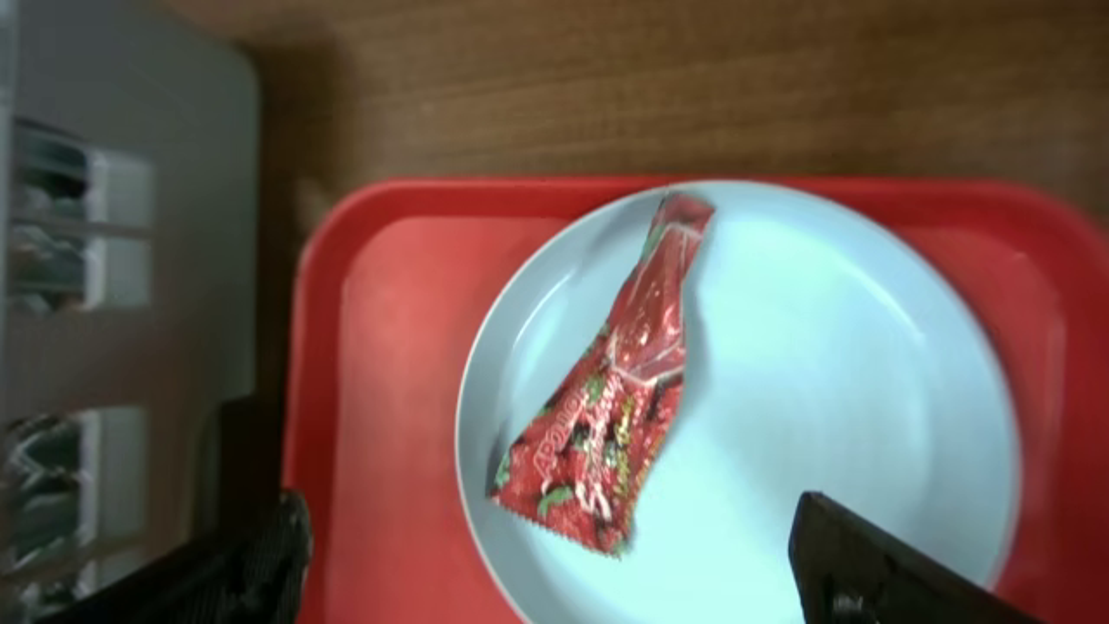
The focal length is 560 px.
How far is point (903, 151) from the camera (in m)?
0.21
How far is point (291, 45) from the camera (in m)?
0.26
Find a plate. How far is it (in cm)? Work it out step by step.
Pixel: (844, 399)
Endpoints: (460, 402), (1011, 402)
Apparent size = 1011 − 460 = 551 px
True size ≈ 18.3 cm
Distance from the camera = focal length × true size ÷ apparent size = 560 × 18.3 ÷ 551 = 18.6 cm
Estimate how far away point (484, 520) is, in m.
0.21
